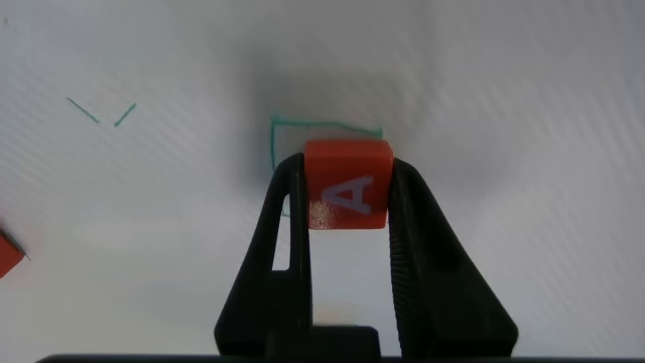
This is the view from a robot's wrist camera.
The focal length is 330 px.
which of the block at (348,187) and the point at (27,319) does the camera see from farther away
the point at (27,319)
